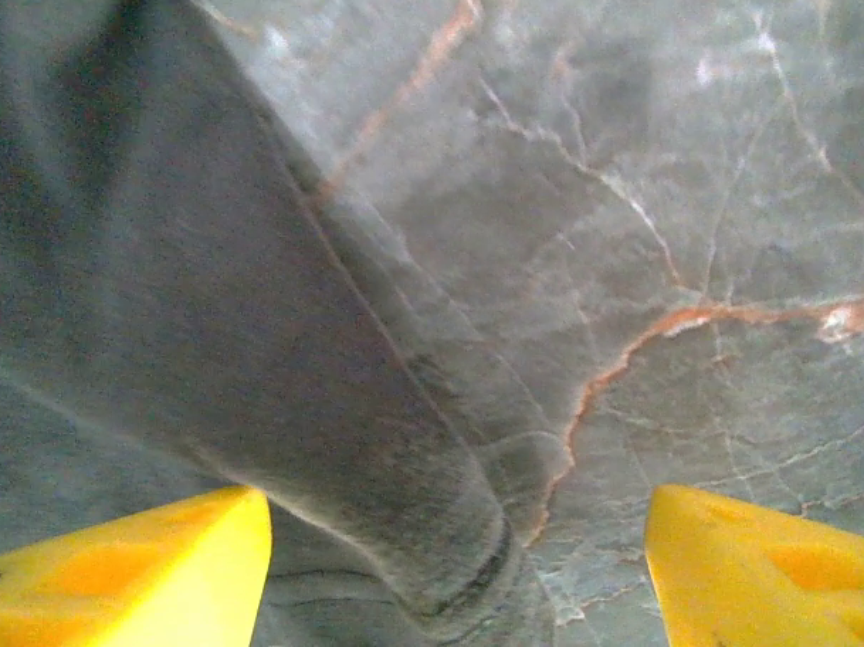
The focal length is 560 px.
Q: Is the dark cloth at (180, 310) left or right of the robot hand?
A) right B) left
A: B
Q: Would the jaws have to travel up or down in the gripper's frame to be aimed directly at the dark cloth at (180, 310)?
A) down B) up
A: B
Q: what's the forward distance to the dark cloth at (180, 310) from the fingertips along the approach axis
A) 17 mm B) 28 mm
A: A
